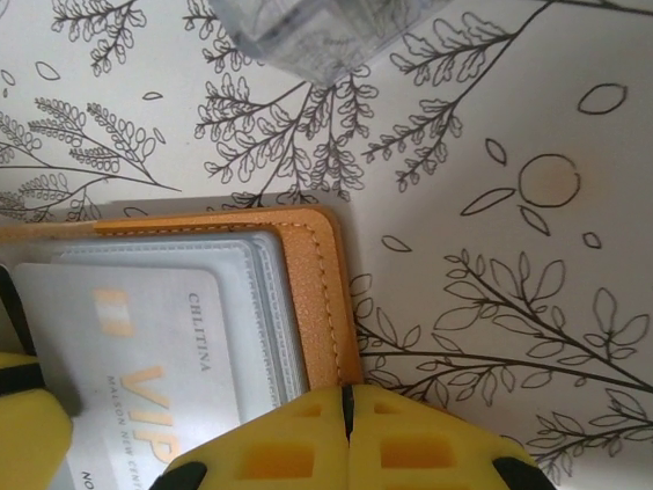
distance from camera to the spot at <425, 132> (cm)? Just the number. 7.5
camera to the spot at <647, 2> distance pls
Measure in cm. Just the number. 5.9
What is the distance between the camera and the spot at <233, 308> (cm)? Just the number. 9.1
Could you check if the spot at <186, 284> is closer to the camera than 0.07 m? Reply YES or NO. NO
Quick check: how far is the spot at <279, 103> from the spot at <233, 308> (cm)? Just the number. 4.1
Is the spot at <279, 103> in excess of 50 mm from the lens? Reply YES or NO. YES
